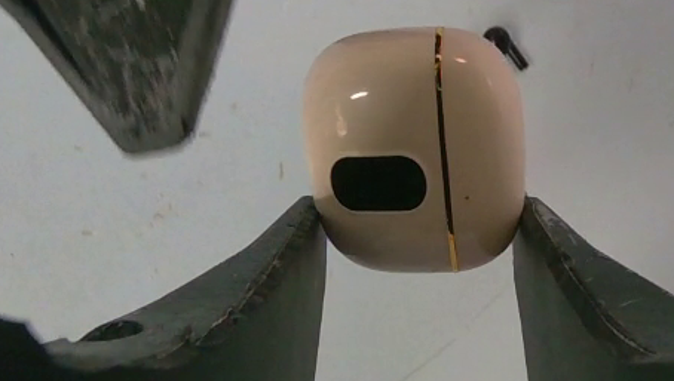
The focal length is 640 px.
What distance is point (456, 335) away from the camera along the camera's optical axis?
0.326 m

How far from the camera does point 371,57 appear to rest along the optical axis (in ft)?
0.382

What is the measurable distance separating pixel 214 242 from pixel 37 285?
7.0 cm

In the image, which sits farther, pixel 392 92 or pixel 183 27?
pixel 392 92

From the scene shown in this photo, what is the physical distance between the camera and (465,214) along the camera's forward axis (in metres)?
0.124

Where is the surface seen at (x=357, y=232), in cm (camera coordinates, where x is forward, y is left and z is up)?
(13.0, -0.4, -0.8)

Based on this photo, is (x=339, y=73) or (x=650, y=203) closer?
(x=339, y=73)

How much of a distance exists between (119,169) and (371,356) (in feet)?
0.472

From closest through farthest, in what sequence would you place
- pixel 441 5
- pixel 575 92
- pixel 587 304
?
pixel 587 304 < pixel 441 5 < pixel 575 92

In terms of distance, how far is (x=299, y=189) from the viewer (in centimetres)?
30.4

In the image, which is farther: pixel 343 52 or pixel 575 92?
pixel 575 92

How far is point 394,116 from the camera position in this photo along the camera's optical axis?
0.117 meters

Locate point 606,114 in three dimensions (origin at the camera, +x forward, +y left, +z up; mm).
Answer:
(344, -153, 43)

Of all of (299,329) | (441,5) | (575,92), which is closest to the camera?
(299,329)

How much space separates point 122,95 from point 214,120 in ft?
0.631

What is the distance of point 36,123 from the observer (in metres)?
0.277

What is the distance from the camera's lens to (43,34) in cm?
9.8

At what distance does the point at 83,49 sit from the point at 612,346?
0.083 metres

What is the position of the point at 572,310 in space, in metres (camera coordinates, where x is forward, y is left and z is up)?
(0.085, -0.032, -0.016)

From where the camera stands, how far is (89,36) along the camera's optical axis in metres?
0.096

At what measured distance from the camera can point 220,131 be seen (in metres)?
0.294

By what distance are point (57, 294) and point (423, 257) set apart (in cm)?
20.2

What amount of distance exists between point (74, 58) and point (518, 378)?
29.7 cm
